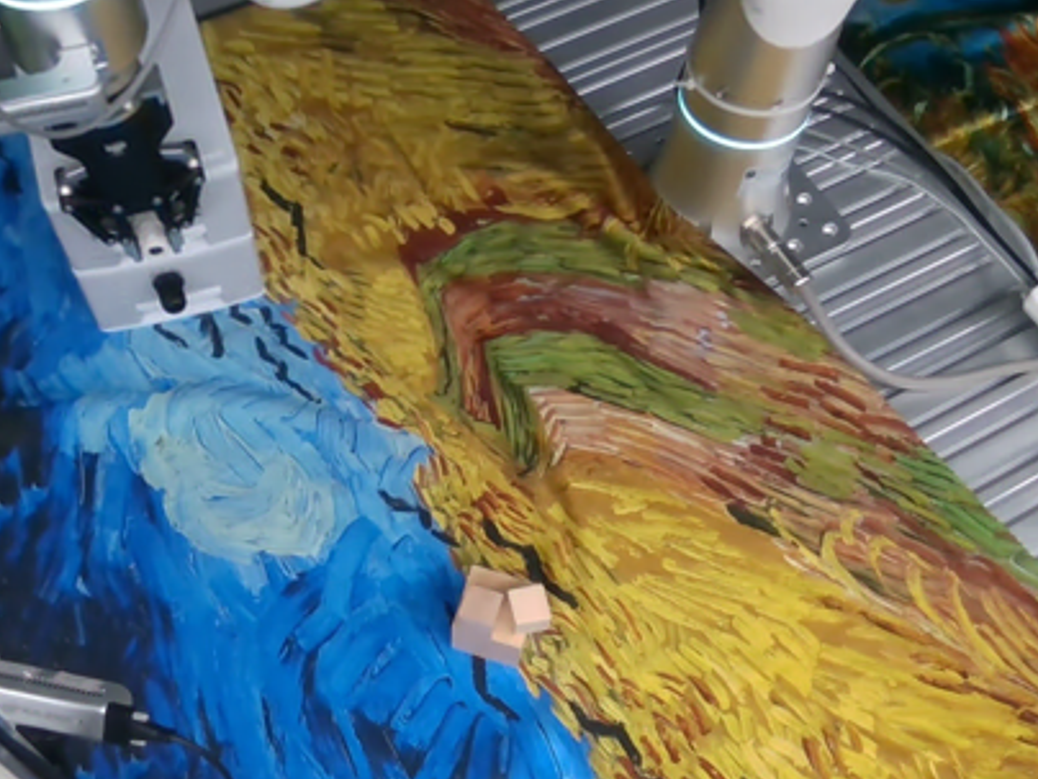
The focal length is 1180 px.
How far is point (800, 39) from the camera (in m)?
0.982
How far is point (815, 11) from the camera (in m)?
0.953
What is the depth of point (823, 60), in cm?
101.9
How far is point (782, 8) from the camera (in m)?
0.949
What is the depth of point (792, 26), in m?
0.968
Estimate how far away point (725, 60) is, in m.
1.025
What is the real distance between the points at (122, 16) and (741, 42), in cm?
51.3
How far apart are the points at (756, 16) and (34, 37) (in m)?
0.562
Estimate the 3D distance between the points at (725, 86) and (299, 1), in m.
0.470
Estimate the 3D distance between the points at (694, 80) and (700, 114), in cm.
3.2
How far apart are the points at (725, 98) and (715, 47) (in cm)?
4.9
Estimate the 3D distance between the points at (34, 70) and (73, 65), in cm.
3.1
